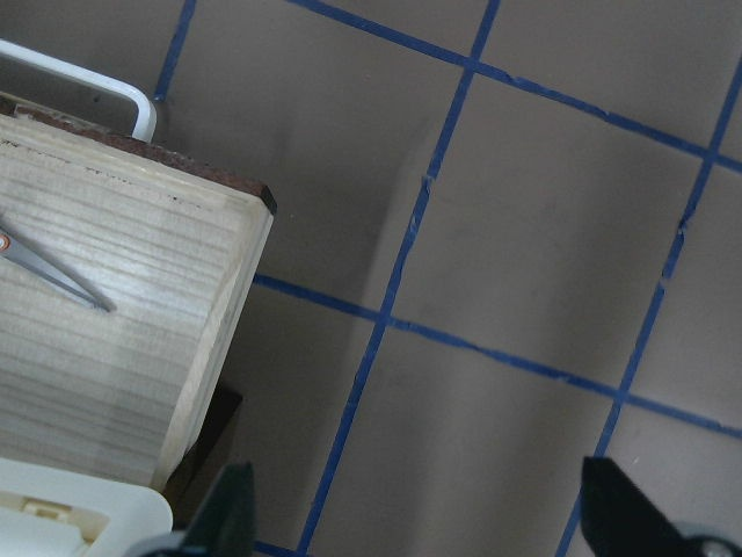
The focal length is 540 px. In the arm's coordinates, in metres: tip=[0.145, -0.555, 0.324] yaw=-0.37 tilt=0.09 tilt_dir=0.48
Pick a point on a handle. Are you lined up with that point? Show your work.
Handle: pixel (145, 124)
Going straight down, the gripper lands at: (367, 333)
Offset right in the picture ≈ -0.140 m
Offset up in the picture ≈ 0.152 m
Picture right, in the arm's axes = (cos(yaw), sin(yaw)) = (cos(-0.37), sin(-0.37)) = (0.932, -0.362)
Picture up, in the arm's axes = (-sin(yaw), cos(yaw)) = (0.362, 0.932)
Move = offset right · picture right + offset up · picture up = -0.140 · (0.932, -0.362) + 0.152 · (0.362, 0.932) = (-0.075, 0.192) m
New position = tip + move = (0.145, -0.555) + (-0.075, 0.192) = (0.070, -0.363) m
Distance to move = √((-0.075)² + 0.192²) = 0.206 m
Lined up (within 0.02 m)? 0.206 ≥ 0.02, so no
